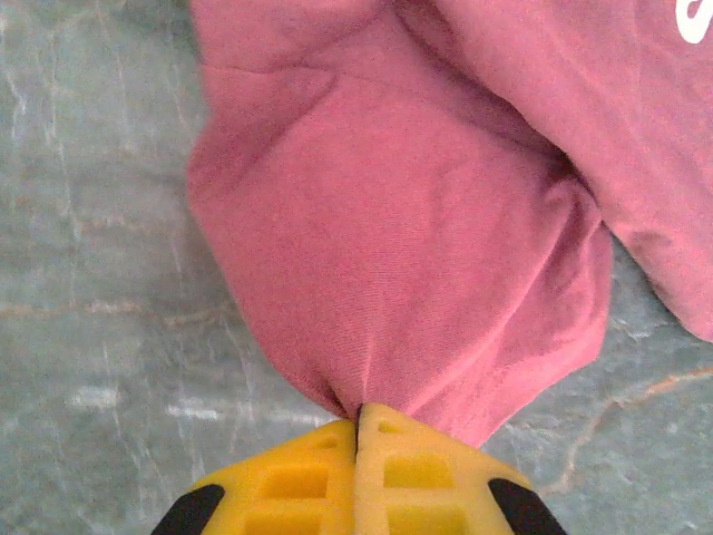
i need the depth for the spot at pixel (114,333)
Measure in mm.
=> Estimated at 140 millimeters.
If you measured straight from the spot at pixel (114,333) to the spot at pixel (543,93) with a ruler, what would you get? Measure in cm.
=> It comes to 17.0 centimeters.
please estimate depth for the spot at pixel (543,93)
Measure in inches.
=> Maybe 6.2 inches.
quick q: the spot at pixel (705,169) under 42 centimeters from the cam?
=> yes
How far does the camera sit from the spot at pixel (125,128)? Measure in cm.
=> It's roughly 13.3 centimeters from the lens.
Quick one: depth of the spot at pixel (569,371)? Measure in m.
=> About 0.183 meters.
